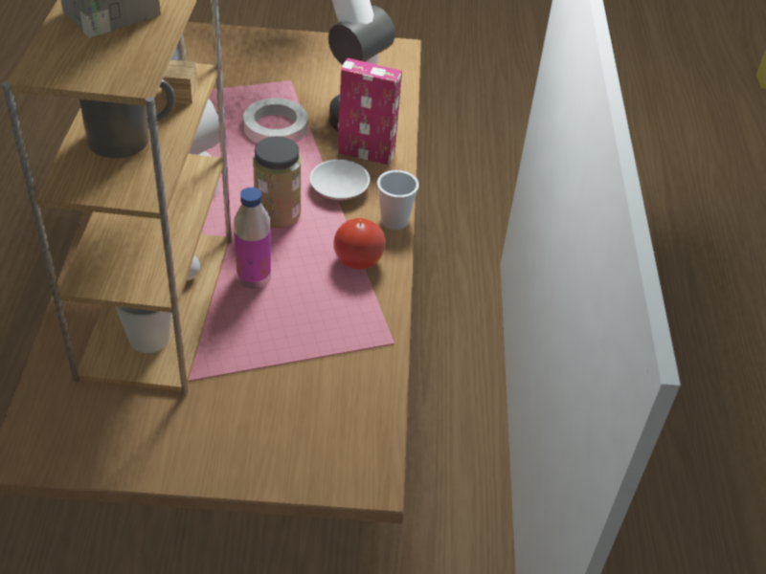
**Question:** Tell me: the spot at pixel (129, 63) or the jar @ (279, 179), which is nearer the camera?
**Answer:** The spot at pixel (129, 63)

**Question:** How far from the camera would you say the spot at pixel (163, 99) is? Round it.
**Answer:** ~4 feet

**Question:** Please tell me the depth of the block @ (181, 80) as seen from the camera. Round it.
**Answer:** ~4 feet

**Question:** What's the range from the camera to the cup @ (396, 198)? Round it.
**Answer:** ~5 feet

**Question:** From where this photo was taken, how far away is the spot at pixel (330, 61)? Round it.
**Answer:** ~7 feet

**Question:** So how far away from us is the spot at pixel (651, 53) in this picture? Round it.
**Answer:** ~11 feet

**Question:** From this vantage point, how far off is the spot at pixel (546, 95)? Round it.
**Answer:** ~7 feet

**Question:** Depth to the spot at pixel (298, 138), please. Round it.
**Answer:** ~6 feet

